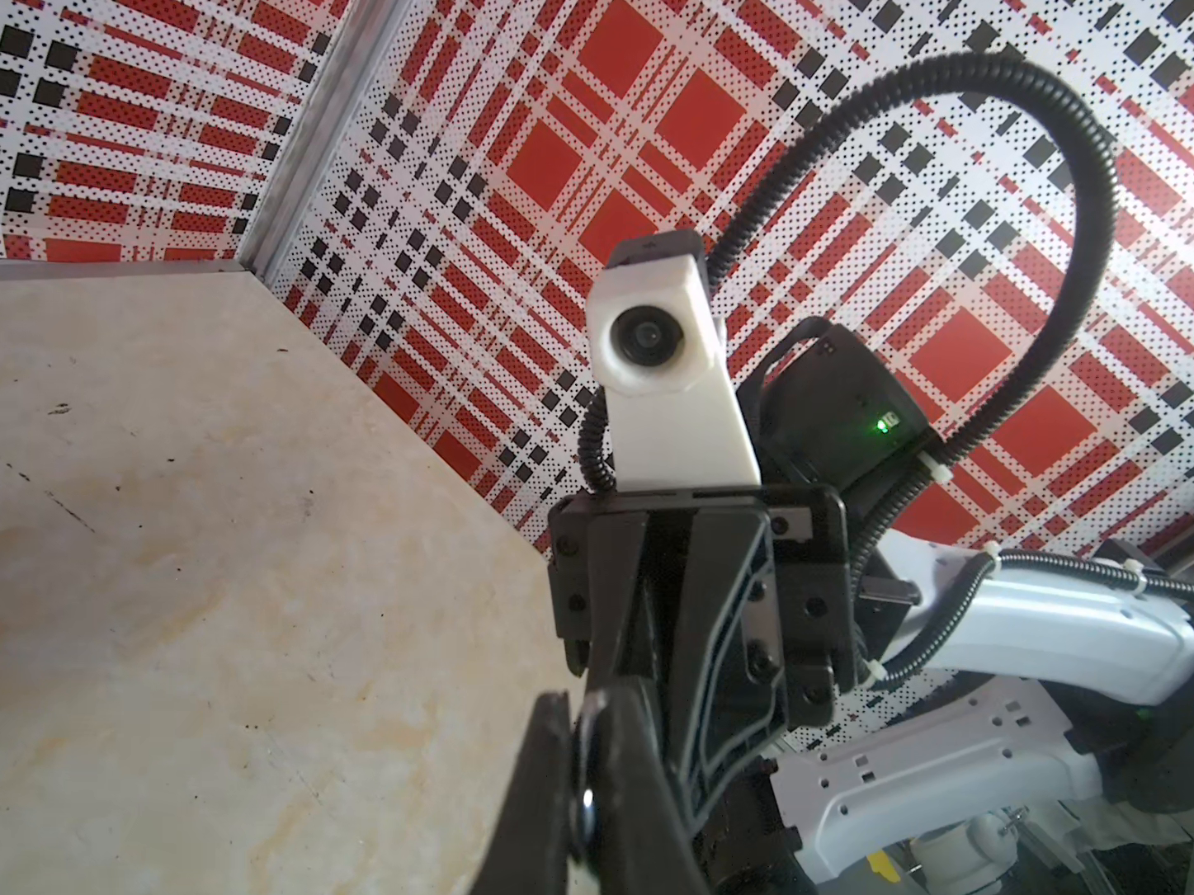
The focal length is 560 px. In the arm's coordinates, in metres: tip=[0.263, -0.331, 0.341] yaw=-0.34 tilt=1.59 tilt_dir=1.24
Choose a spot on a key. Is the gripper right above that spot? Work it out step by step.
Key: pixel (587, 812)
Spot straight below the gripper: below the image
Gap right in the image ≈ -0.006 m
Gap up in the image ≈ -0.019 m (as if seen from straight overhead; perspective puts the point's pixel above the landing spot)
Image right, in the arm's axes = (cos(yaw), sin(yaw)) = (cos(-0.34), sin(-0.34)) = (0.943, -0.333)
Image up, in the arm's axes = (-sin(yaw), cos(yaw)) = (0.333, 0.943)
Move = gap right × image right + gap up × image up = -0.006 × (0.943, -0.333) + (-0.019) × (0.333, 0.943) = (-0.012, -0.016) m
Target = tip + move = (0.263, -0.331) + (-0.012, -0.016) = (0.251, -0.347) m
Length of the move = √((-0.012)² + (-0.016)²) = 0.02000 m
Lined up (within 0.02 m)? 0.02000 ≥ 0.02, so no
